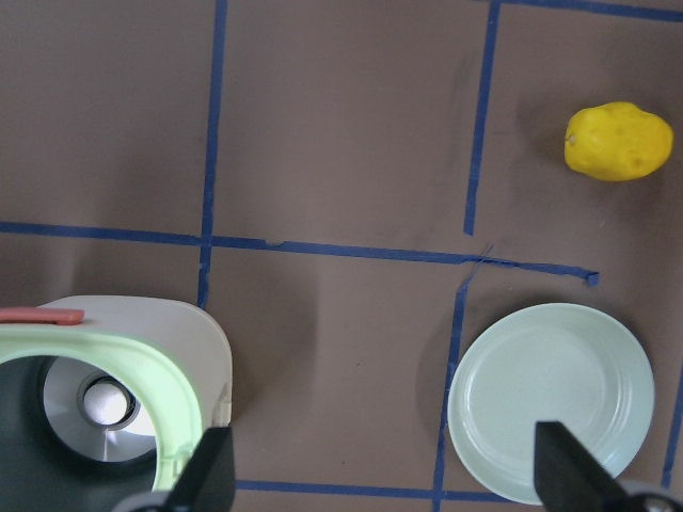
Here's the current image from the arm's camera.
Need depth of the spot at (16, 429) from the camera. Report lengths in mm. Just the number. 390
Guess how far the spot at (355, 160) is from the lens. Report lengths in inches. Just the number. 17.9
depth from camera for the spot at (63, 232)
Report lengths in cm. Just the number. 45.2
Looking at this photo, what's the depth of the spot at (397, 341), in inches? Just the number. 18.7
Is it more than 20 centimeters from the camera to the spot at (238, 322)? Yes
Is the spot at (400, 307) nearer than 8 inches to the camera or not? No
